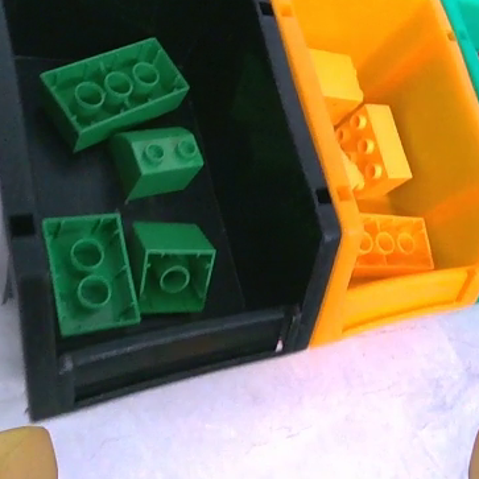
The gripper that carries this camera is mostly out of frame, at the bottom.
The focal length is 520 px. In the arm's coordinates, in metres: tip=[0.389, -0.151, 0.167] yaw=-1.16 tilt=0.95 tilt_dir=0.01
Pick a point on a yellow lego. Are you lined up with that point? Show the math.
Yellow lego: at (367, 135)
Spot straight below the gripper: (91, 467)
Error right in the picture ~ 0.131 m
Error up in the picture ~ 0.182 m
Picture right, in the arm's axes = (cos(yaw), sin(yaw)) = (cos(-1.16), sin(-1.16)) = (0.399, -0.917)
Picture up, in the arm's axes = (-sin(yaw), cos(yaw)) = (0.917, 0.399)
Move = error right * picture right + error up * picture up = 0.131 * (0.399, -0.917) + 0.182 * (0.917, 0.399) = (0.219, -0.048) m
Goal = tip + move = (0.389, -0.151) + (0.219, -0.048) = (0.608, -0.199) m
Distance to move = sqrt(0.219**2 + (-0.048)**2) = 0.224 m
Lined up (within 0.02 m)? 0.224 >= 0.02, so no
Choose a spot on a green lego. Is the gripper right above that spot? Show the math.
Green lego: at (98, 95)
Spot straight below the gripper: (91, 467)
Error right in the picture ~ -0.021 m
Error up in the picture ~ 0.159 m
Picture right, in the arm's axes = (cos(yaw), sin(yaw)) = (cos(-1.16), sin(-1.16)) = (0.399, -0.917)
Picture up, in the arm's axes = (-sin(yaw), cos(yaw)) = (0.917, 0.399)
Move = error right * picture right + error up * picture up = -0.021 * (0.399, -0.917) + 0.159 * (0.917, 0.399) = (0.137, 0.083) m
Goal = tip + move = (0.389, -0.151) + (0.137, 0.083) = (0.526, -0.068) m
Distance to move = sqrt(0.137**2 + 0.083**2) = 0.160 m
Lined up (within 0.02 m)? 0.160 >= 0.02, so no
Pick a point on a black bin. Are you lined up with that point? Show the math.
Black bin: at (50, 5)
Spot straight below the gripper: (91, 467)
Error right in the picture ~ -0.048 m
Error up in the picture ~ 0.187 m
Picture right, in the arm's axes = (cos(yaw), sin(yaw)) = (cos(-1.16), sin(-1.16)) = (0.399, -0.917)
Picture up, in the arm's axes = (-sin(yaw), cos(yaw)) = (0.917, 0.399)
Move = error right * picture right + error up * picture up = -0.048 * (0.399, -0.917) + 0.187 * (0.917, 0.399) = (0.152, 0.119) m
Goal = tip + move = (0.389, -0.151) + (0.152, 0.119) = (0.541, -0.032) m
Distance to move = sqrt(0.152**2 + 0.119**2) = 0.193 m
Lined up (within 0.02 m)? 0.193 >= 0.02, so no
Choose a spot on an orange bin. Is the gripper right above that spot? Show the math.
Orange bin: at (388, 23)
Spot straight below the gripper: (91, 467)
Error right in the picture ~ 0.127 m
Error up in the picture ~ 0.240 m
Picture right, in the arm's axes = (cos(yaw), sin(yaw)) = (cos(-1.16), sin(-1.16)) = (0.399, -0.917)
Picture up, in the arm's axes = (-sin(yaw), cos(yaw)) = (0.917, 0.399)
Move = error right * picture right + error up * picture up = 0.127 * (0.399, -0.917) + 0.240 * (0.917, 0.399) = (0.271, -0.021) m
Goal = tip + move = (0.389, -0.151) + (0.271, -0.021) = (0.660, -0.172) m
Distance to move = sqrt(0.271**2 + (-0.021)**2) = 0.272 m
Lined up (within 0.02 m)? 0.272 >= 0.02, so no
